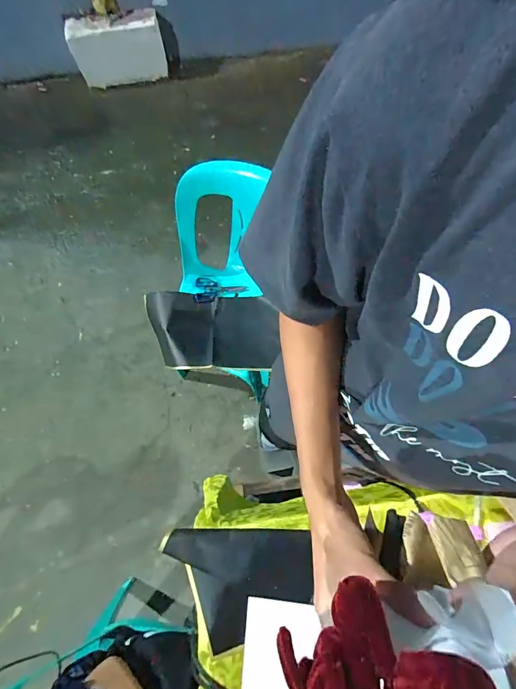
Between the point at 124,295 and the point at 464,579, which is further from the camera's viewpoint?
the point at 124,295

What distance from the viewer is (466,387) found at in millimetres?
232

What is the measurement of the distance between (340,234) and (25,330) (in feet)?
6.259

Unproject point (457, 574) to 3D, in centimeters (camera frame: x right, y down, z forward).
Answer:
(17.3, 19.7, 31.9)

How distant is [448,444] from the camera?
328 mm

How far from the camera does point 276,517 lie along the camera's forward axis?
2.244ft

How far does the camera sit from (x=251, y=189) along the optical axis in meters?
0.950

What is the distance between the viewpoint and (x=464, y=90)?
0.129 m

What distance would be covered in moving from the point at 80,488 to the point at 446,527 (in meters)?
1.518

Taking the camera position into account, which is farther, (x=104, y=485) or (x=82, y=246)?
(x=82, y=246)

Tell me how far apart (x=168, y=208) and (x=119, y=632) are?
1.845 metres

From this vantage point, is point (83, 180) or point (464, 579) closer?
point (464, 579)

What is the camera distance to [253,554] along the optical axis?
0.642 meters

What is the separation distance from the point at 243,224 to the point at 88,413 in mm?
1135

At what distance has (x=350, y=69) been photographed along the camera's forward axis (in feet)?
0.519

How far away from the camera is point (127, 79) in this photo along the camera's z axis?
7.065 ft

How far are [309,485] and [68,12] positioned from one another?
275.8 cm

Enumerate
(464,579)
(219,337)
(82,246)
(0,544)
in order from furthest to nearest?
(82,246) → (0,544) → (219,337) → (464,579)

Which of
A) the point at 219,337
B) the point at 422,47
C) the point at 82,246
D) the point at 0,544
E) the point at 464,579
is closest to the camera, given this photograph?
the point at 422,47

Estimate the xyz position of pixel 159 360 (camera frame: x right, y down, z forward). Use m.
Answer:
(-0.451, 0.065, 1.600)

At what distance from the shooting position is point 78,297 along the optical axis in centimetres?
173.9

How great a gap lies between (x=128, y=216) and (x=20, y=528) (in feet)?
4.926

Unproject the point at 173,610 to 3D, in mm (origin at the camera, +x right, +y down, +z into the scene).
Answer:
(-308, 955, 1325)
